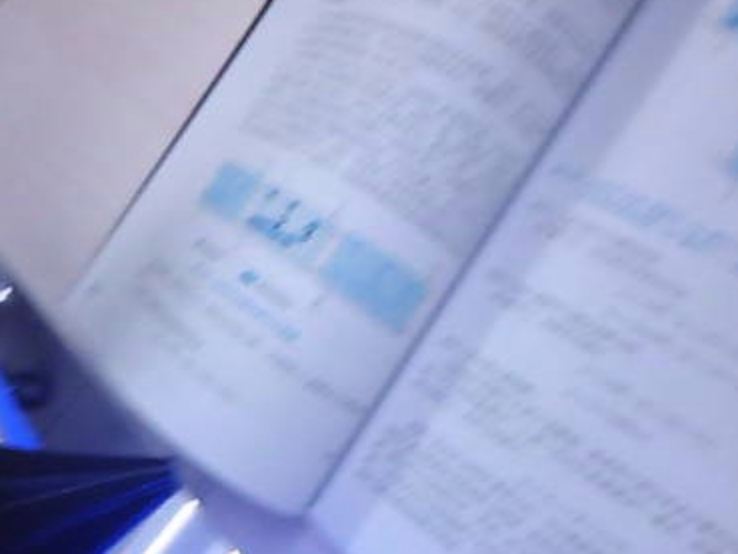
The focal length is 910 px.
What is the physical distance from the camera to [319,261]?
0.28m

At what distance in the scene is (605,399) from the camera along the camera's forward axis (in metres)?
0.27

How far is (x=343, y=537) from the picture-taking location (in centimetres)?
29.2

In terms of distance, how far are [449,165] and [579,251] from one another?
49 mm

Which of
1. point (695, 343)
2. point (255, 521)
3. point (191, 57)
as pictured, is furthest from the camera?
point (191, 57)

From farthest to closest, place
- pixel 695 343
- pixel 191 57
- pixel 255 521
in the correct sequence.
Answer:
pixel 191 57, pixel 255 521, pixel 695 343

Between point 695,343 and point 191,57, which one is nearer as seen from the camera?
point 695,343

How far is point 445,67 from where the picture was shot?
28.6 cm

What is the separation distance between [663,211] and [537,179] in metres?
0.04

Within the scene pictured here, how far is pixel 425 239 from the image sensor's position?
28.3 cm

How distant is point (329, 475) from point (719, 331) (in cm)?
12.7

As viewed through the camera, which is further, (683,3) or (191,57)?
(191,57)

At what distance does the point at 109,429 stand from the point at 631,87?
23.8cm

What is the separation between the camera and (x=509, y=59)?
28.4 cm

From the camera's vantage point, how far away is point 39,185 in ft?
1.44

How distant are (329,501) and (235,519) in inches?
1.95

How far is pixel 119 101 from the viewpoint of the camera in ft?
1.42

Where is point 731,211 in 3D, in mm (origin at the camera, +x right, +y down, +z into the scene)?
(107, -19, 274)

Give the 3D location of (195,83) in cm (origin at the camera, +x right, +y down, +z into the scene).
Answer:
(-8.0, -9.0, 41.6)

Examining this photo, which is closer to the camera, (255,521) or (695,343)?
(695,343)

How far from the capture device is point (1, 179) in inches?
17.83

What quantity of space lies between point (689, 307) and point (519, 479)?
0.232 ft

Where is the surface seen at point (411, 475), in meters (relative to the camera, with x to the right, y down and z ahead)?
(0.013, 0.062, 0.287)
